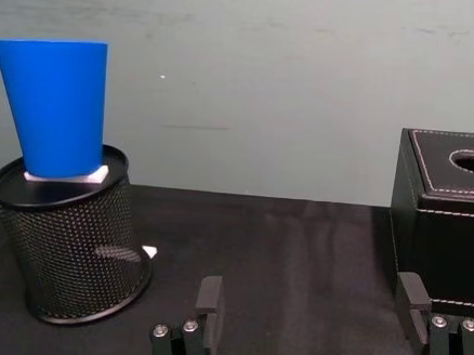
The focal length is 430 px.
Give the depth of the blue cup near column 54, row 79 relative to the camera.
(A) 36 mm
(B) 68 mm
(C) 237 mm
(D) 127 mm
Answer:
(C) 237 mm
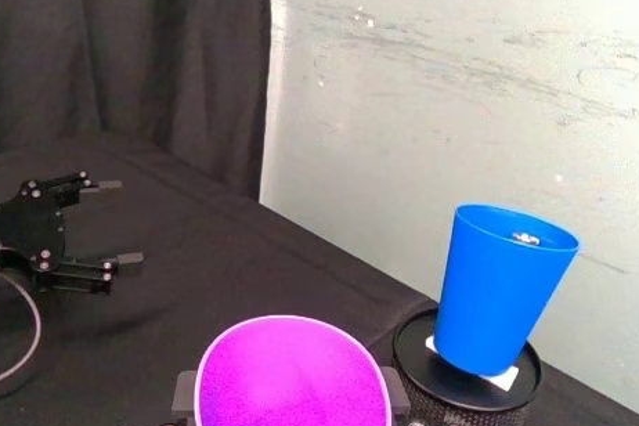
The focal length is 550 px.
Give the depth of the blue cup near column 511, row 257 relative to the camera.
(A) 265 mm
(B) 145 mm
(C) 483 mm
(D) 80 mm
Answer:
(A) 265 mm
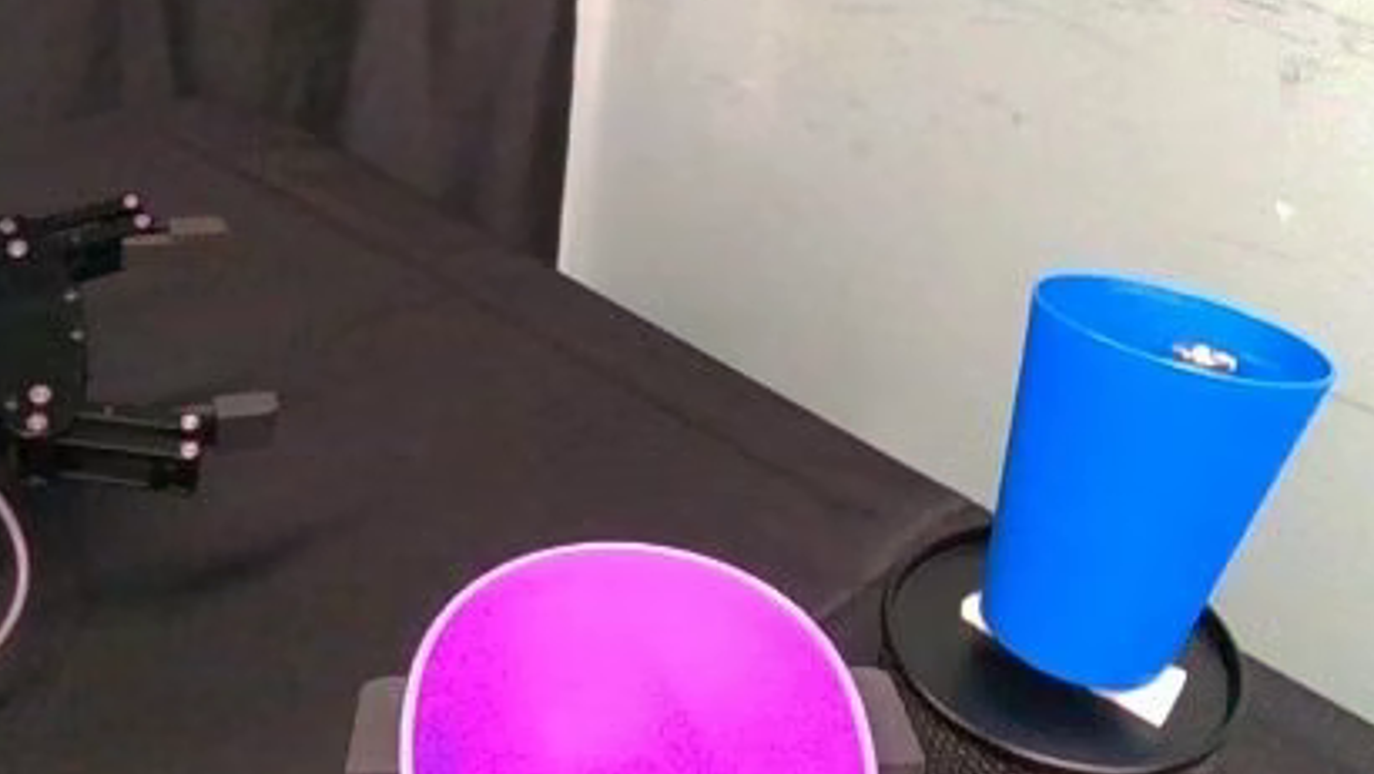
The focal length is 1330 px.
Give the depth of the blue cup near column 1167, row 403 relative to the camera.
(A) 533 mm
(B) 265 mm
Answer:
(B) 265 mm
